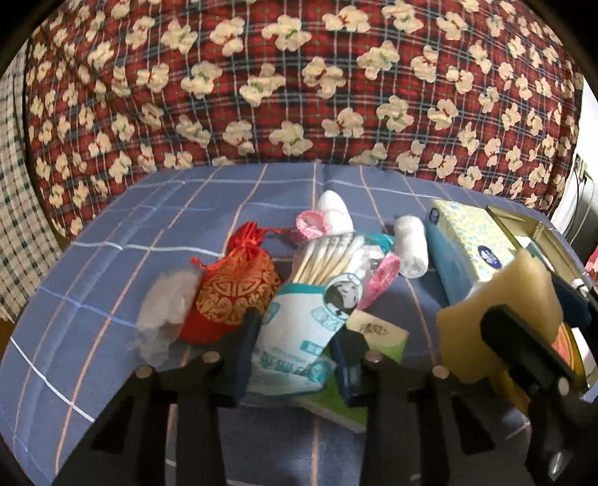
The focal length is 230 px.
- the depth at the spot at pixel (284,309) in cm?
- 10.6 centimetres
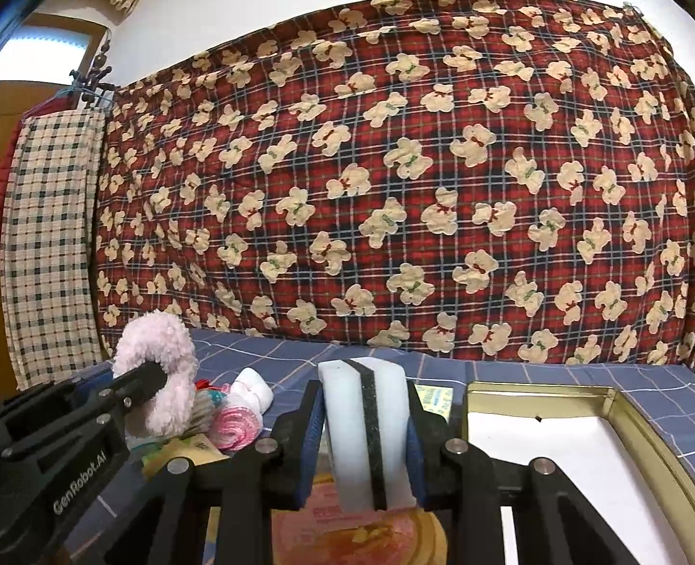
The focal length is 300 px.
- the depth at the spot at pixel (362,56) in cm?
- 45.0 centimetres
